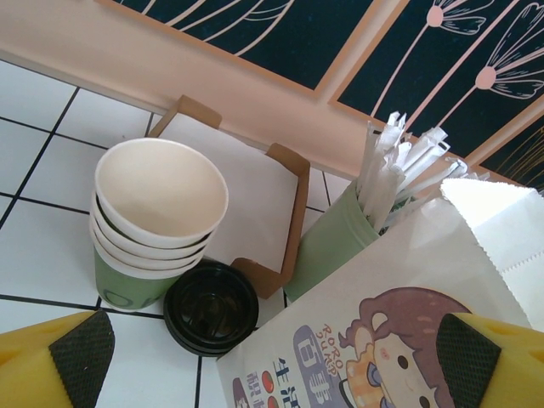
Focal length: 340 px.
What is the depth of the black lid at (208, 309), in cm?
32.9
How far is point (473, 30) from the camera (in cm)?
46.5
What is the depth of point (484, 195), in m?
0.18
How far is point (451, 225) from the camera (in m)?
0.14
